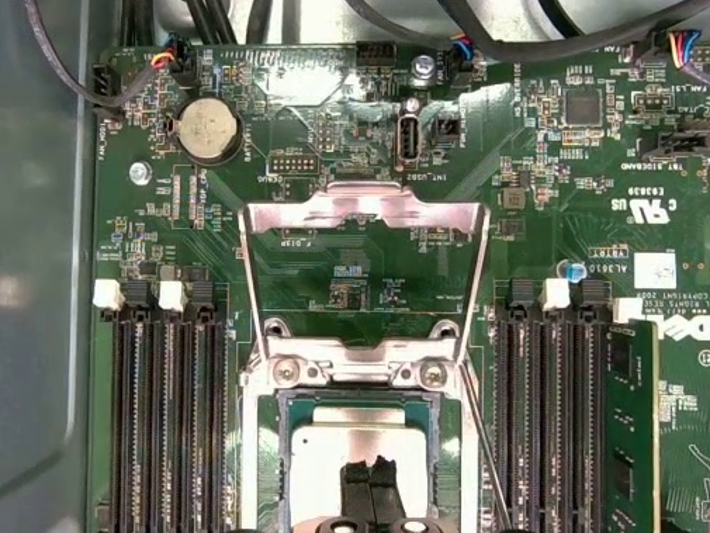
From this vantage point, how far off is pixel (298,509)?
174 mm

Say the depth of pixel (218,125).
177 mm

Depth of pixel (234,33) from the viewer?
197 mm

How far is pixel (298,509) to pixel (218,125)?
124 mm

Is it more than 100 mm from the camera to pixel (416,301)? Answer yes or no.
yes

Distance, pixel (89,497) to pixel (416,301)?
126 mm

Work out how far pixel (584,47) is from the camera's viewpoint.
176 mm

